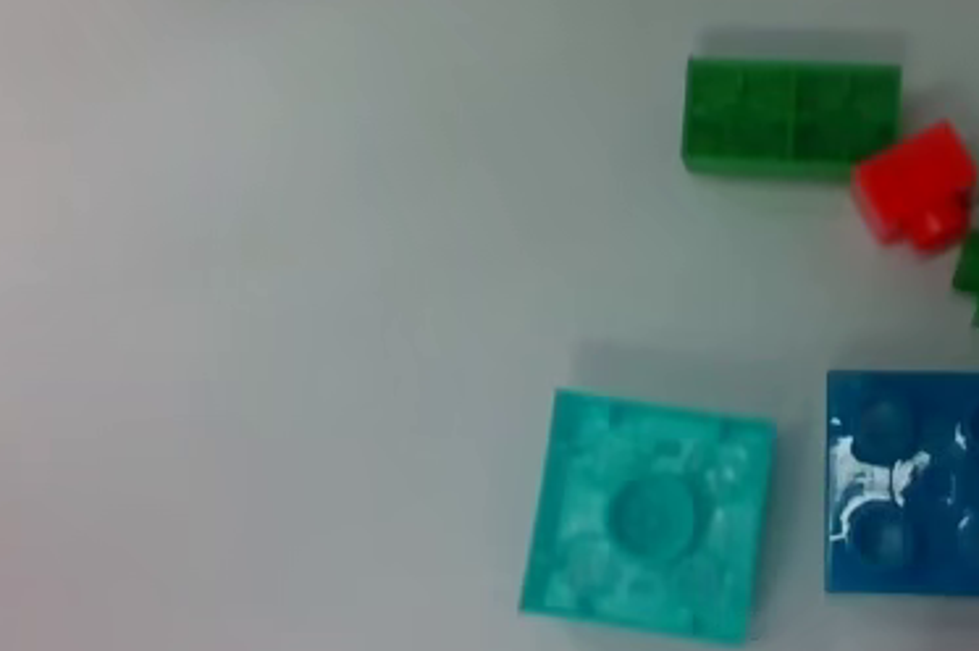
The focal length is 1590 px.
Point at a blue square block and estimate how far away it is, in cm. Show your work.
Pixel: (940, 510)
Opposite edges: (939, 593), (942, 372)
Size in the image = sqrt((942 - 939)^2 + (593 - 372)^2) = 221 px
True size ≈ 3.0 cm
Distance = focal length * true size / size in the image = 1590 * 3.0 / 221 = 21.6 cm
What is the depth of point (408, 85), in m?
0.249
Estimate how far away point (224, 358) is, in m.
0.241
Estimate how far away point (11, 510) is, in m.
0.238
